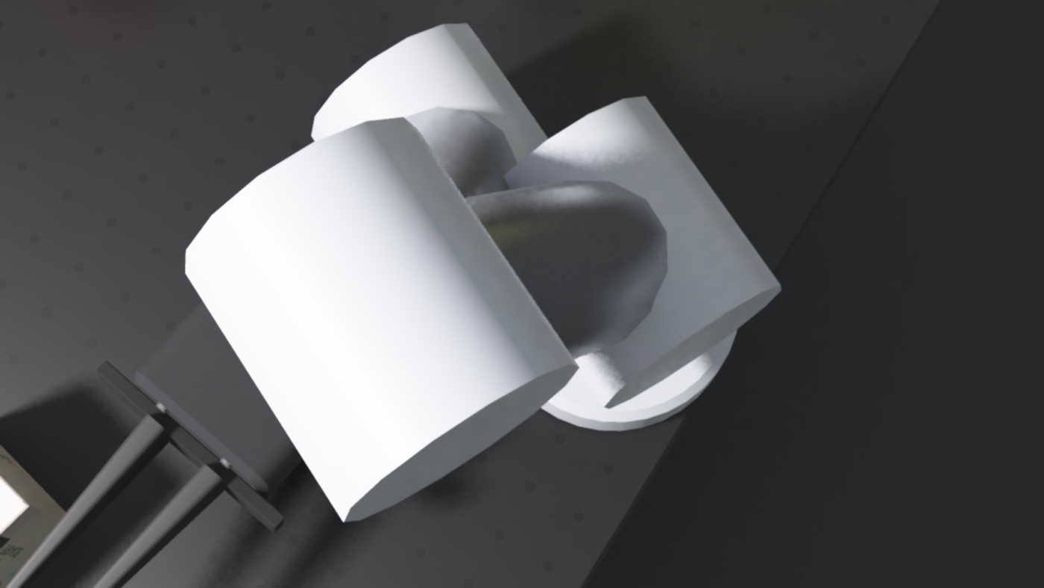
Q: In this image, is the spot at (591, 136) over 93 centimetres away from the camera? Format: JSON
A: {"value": false}
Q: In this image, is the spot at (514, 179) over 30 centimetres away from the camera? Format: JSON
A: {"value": true}
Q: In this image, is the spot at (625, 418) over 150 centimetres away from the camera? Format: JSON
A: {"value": false}
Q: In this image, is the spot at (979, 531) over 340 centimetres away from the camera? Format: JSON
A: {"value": false}
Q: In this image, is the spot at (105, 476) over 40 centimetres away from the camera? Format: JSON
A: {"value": true}
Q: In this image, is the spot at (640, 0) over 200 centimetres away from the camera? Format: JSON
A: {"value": false}
